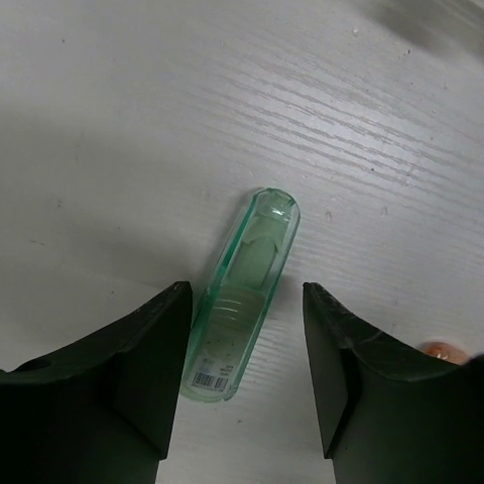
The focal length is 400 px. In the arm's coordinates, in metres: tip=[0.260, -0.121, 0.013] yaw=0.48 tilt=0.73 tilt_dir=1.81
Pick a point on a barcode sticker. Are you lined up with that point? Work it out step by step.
Barcode sticker: at (208, 379)
Where the gripper would land if lowered vertically: (244, 290)
Error right in the picture ≈ -0.014 m
Error up in the picture ≈ -0.036 m
Picture right, in the arm's axes = (cos(yaw), sin(yaw)) = (cos(0.48), sin(0.48)) = (0.887, 0.462)
Picture up, in the arm's axes = (-sin(yaw), cos(yaw)) = (-0.462, 0.887)
Move = error right * picture right + error up * picture up = -0.014 * (0.887, 0.462) + (-0.036) * (-0.462, 0.887) = (0.004, -0.038) m
Target = tip + move = (0.260, -0.121) + (0.004, -0.038) = (0.264, -0.159) m
Length of the move = sqrt(0.004^2 + (-0.038)^2) = 0.038 m
Lined up (within 0.02 m)? 0.038 >= 0.02, so no
